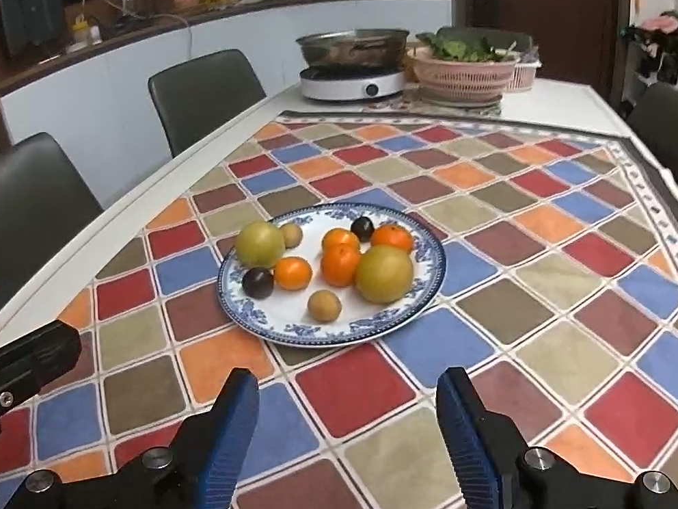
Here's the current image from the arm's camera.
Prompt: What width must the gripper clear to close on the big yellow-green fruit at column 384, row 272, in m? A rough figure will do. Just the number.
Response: 0.05

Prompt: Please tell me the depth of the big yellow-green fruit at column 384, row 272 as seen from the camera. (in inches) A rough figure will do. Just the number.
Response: 13

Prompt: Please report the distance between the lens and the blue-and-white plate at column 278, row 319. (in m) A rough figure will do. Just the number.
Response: 0.35

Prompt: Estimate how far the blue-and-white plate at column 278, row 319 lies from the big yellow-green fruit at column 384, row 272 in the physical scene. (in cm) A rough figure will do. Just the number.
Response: 10

